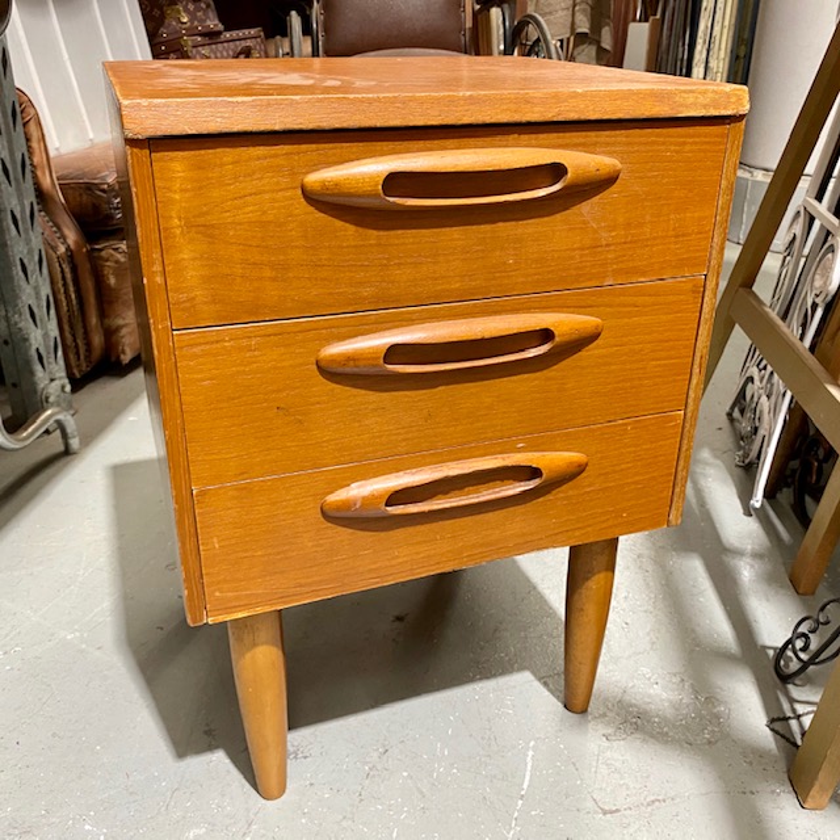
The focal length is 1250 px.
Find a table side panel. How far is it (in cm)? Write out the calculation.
Position in the image: (158, 358)
Edges: (130, 142), (197, 622)
Size in the image = √((197 − 130)² + (622 − 142)²) = 485 px
Actual size ≈ 33.6 cm
Distance = focal length × actual size ÷ size in the image = 1250 × 33.6 ÷ 485 = 86.6 cm
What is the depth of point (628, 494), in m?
1.051
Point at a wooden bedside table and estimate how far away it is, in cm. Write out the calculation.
Position in the image: (418, 324)
Edges: (181, 534), (706, 83)
Size in the image = √((706 − 181)² + (534 − 83)²) = 692 px
Actual size ≈ 50.8 cm
Distance = focal length × actual size ÷ size in the image = 1250 × 50.8 ÷ 692 = 91.8 cm
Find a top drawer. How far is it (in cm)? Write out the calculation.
Position in the image: (436, 240)
Edges: (164, 236), (715, 197)
Size in the image = √((715 − 164)² + (236 − 197)²) = 552 px
Actual size ≈ 39.0 cm
Distance = focal length × actual size ÷ size in the image = 1250 × 39.0 ÷ 552 = 88.3 cm
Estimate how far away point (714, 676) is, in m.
1.256
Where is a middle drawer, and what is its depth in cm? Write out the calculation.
Position in the image: (431, 376)
Edges: (187, 411), (694, 336)
Size in the image = √((694 − 187)² + (411 − 336)²) = 513 px
Actual size ≈ 38.3 cm
Distance = focal length × actual size ÷ size in the image = 1250 × 38.3 ÷ 513 = 93.3 cm
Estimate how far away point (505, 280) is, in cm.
92.2
